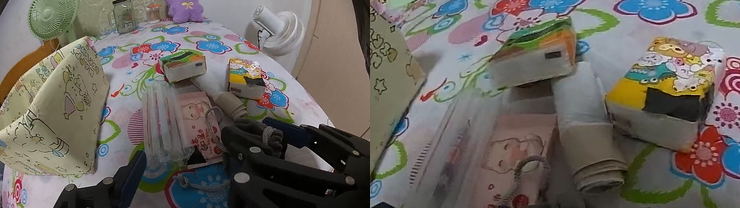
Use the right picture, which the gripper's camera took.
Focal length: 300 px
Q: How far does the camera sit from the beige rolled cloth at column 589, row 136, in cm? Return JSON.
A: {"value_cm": 15.3}
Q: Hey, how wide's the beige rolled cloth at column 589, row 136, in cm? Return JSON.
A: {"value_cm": 2.8}
